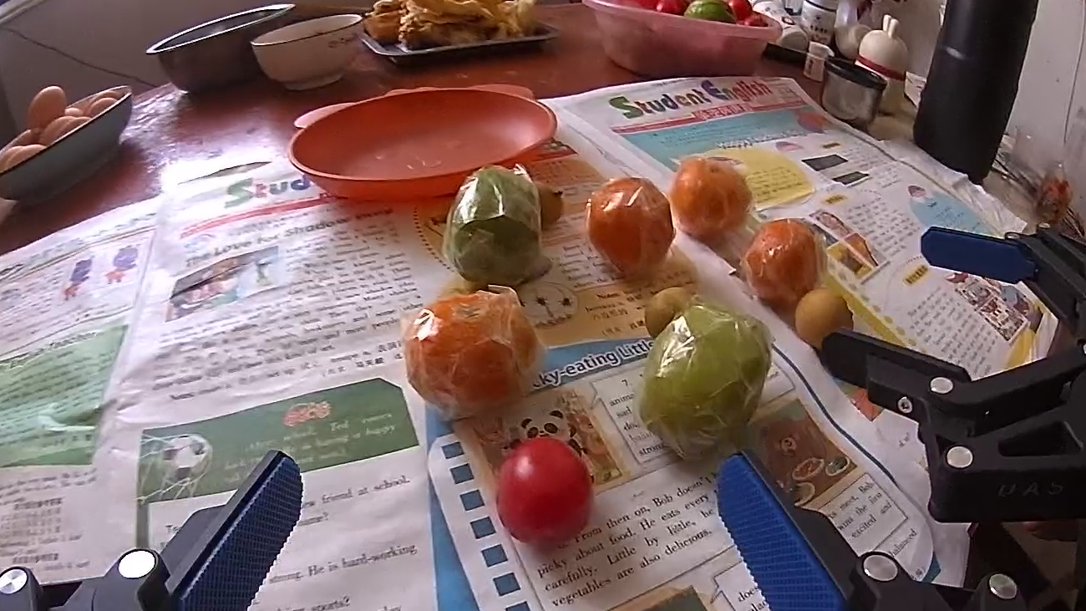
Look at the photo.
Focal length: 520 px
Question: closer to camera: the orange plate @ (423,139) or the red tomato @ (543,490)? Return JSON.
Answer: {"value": "red tomato"}

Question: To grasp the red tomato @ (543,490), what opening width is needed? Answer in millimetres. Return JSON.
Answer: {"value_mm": 25}

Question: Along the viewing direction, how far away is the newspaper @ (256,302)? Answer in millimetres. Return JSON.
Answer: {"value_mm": 208}

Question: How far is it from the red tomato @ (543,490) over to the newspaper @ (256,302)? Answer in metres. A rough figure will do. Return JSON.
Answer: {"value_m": 0.15}

